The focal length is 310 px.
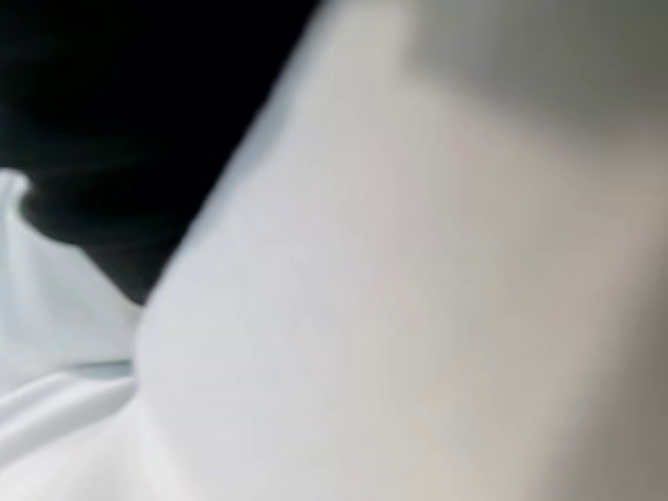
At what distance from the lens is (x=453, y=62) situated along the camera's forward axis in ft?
0.282

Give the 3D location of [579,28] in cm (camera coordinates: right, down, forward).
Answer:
(6.6, -6.0, 8.0)

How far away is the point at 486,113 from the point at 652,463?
95mm

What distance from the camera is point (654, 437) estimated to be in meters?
0.072

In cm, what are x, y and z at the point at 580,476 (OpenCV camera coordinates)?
(6.5, 5.4, 7.9)

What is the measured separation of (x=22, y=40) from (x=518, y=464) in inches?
6.76

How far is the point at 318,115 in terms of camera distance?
3.83 inches

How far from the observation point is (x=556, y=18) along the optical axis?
0.080m

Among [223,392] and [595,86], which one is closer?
[595,86]

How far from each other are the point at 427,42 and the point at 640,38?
2.06 inches

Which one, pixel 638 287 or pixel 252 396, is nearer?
pixel 638 287

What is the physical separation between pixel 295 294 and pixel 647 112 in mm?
104

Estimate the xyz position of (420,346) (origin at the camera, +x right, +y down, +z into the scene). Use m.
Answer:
(0.027, 0.024, 0.091)

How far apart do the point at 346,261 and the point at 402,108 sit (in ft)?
0.153

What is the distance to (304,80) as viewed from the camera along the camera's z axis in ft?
0.323

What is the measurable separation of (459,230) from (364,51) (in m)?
0.058

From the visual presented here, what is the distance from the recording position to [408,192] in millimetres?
90

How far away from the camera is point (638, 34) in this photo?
0.076 m

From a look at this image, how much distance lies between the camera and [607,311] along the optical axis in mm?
80

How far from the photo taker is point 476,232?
0.088 m
